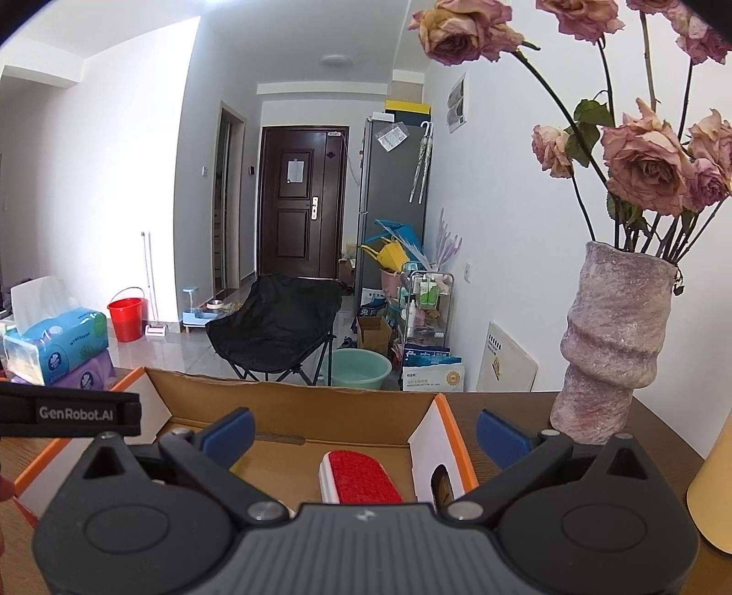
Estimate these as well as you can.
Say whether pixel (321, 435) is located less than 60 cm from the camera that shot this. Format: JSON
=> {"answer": true}
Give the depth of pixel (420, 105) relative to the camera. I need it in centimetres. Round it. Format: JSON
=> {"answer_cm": 249}
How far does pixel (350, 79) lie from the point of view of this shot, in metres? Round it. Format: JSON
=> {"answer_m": 3.35}
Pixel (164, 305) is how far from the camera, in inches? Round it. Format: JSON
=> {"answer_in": 94}
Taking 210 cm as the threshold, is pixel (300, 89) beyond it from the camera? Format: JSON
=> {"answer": true}
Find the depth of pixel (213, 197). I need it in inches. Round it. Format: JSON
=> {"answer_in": 116}
